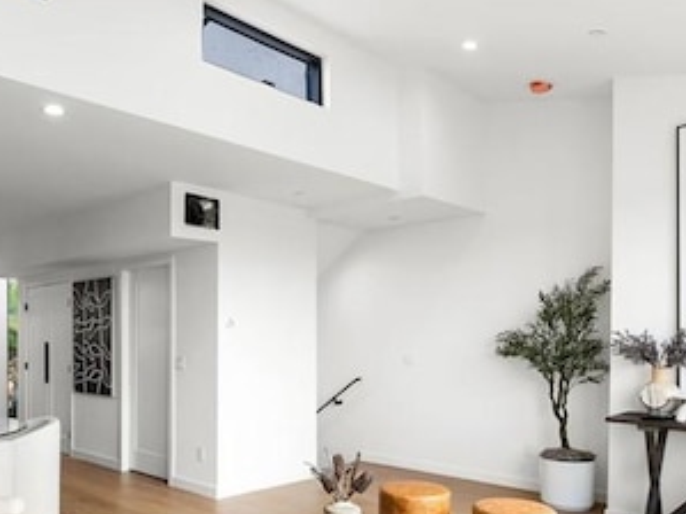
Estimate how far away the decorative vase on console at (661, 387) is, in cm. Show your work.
Endpoints: (659, 365), (659, 414)
Real span ≈ 33.5 cm
Span in pixels = 414 - 365 = 49 px
Focal length ≈ 670 px
Depth = focal length * real span / span in pixels = 670 * 33.5 / 49 = 458.1 cm
